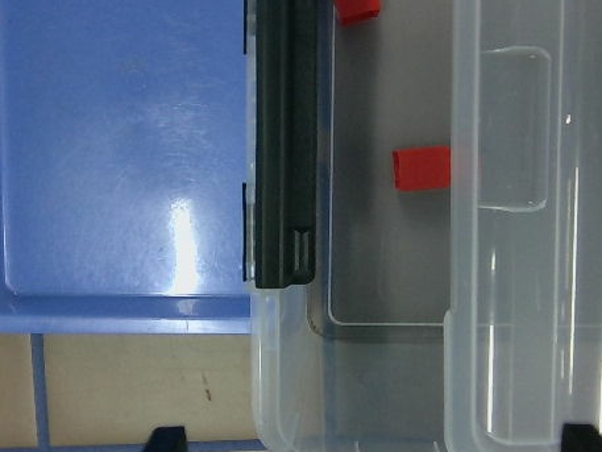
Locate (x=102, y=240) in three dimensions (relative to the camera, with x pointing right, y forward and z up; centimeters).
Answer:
(-15.9, 49.8, -1.1)

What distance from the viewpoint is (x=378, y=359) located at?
50.4cm

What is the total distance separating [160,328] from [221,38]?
23.1 cm

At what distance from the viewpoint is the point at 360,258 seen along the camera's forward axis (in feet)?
1.622

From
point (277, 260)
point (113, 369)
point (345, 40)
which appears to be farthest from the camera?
point (113, 369)

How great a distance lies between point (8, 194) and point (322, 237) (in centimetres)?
25.2

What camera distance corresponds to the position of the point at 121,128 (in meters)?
0.487

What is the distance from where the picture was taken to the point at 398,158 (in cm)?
45.1

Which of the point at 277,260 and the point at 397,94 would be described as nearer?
the point at 277,260

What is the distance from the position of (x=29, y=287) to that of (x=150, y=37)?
223mm

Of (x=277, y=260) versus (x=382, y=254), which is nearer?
(x=277, y=260)

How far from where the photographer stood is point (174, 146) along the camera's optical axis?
0.488 m

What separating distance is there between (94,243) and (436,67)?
0.307 metres

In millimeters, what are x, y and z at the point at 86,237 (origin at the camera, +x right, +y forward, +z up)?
(-172, 498, -9)

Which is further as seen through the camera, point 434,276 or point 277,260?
point 434,276

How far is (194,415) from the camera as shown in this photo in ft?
1.688

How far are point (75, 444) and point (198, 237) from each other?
0.202 metres

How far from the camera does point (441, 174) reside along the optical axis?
1.477ft

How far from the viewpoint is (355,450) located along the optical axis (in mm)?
339

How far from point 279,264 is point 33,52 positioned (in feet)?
0.983

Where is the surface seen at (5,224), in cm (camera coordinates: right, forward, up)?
(-23.5, 49.9, 0.1)

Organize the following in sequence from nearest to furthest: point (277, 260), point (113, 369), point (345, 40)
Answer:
point (277, 260)
point (345, 40)
point (113, 369)

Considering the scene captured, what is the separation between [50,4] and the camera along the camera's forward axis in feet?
1.569
